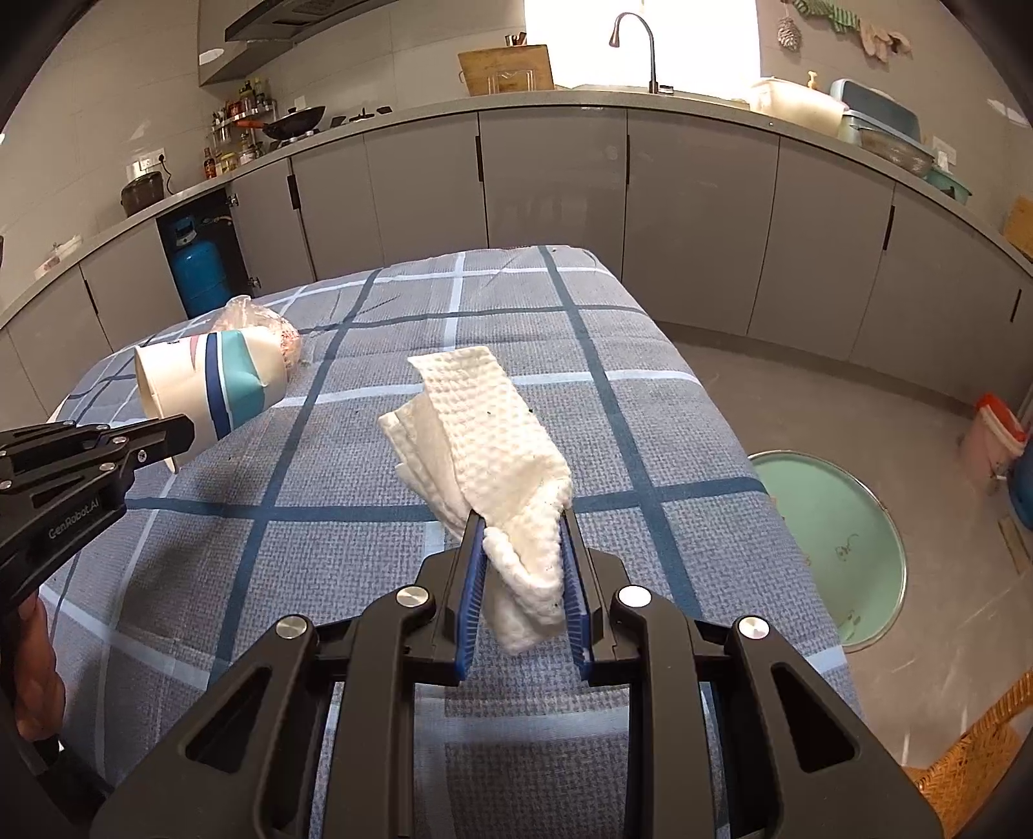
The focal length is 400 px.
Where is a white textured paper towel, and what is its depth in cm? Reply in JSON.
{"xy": [471, 446], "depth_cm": 12.5}
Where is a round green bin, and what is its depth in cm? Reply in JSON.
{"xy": [844, 531], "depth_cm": 31.1}
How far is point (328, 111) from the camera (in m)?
1.400
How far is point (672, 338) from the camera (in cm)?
120.6
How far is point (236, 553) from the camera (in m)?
0.169
